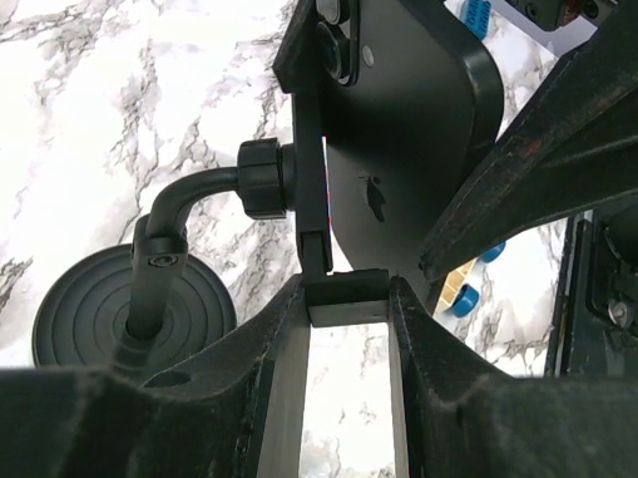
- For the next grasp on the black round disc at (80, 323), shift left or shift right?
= left
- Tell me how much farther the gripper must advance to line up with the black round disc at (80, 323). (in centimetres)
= 5.5
